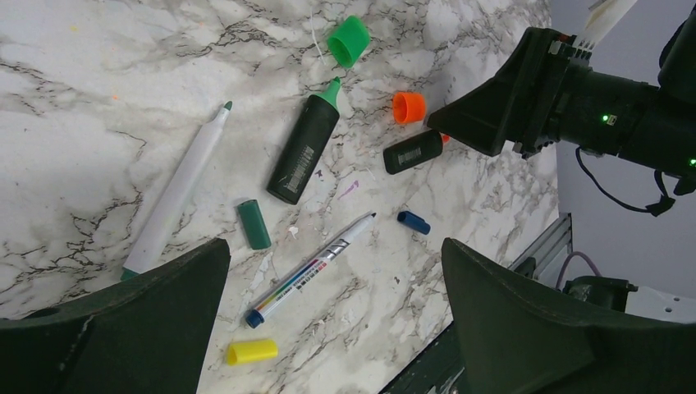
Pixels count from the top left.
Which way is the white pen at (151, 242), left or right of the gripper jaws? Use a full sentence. To reach the white pen at (151, 242), the hand has to go left.
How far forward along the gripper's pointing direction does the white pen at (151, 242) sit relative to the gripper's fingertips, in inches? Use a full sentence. For the fingertips to be even with the white pen at (151, 242), the arm must advance 0.7 in.
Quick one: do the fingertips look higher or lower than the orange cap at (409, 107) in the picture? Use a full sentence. The fingertips are lower in the picture.
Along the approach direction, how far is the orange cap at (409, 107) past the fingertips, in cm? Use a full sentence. Measured along the approach axis, the fingertips are short of the orange cap at (409, 107) by 18.4 cm.
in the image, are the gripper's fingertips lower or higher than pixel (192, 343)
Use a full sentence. In the image, the gripper's fingertips appear higher than pixel (192, 343).
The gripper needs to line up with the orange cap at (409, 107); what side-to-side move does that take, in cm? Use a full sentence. For the fingers to line up with the orange cap at (409, 107), the hand should shift 6.0 cm to the right.
